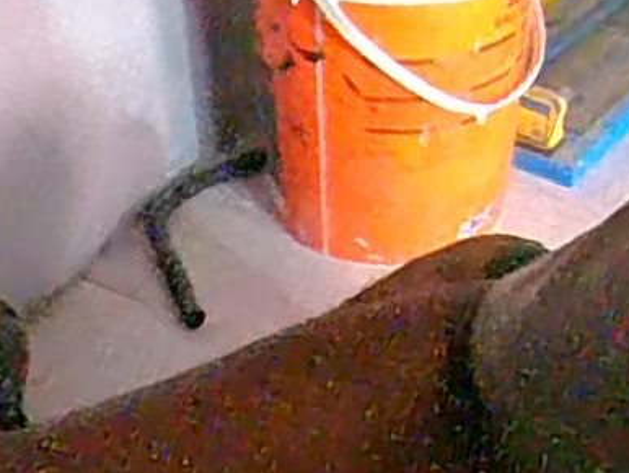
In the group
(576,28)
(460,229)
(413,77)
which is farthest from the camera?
(576,28)

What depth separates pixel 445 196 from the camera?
1.07 m

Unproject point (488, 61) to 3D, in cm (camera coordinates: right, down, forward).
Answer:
(16.4, -16.5, 99.7)

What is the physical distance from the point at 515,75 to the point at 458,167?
10.6 cm

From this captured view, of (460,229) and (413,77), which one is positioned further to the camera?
(460,229)

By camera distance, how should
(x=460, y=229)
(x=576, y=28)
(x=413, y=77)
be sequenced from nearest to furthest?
(x=413, y=77) → (x=460, y=229) → (x=576, y=28)

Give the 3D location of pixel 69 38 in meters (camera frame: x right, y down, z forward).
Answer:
(-0.246, -0.198, 1.052)

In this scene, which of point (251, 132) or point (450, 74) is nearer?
point (450, 74)

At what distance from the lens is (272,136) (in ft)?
3.65

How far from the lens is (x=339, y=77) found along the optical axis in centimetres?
95.9

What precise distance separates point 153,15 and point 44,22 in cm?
10.9

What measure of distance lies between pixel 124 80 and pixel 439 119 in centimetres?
32.8

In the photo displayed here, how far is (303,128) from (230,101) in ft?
0.27

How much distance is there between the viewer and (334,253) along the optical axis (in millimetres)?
1097

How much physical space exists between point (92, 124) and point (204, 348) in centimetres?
27.7

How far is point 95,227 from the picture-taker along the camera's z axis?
46.23 inches

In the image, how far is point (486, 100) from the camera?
3.329 ft

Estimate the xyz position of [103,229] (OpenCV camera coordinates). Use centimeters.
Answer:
(-23.4, -0.8, 117.7)

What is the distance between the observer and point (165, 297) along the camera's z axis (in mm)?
1032

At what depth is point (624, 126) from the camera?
125.9cm

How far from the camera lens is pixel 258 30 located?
1027mm

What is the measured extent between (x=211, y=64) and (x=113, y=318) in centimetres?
27.6

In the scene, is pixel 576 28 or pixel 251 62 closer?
pixel 251 62
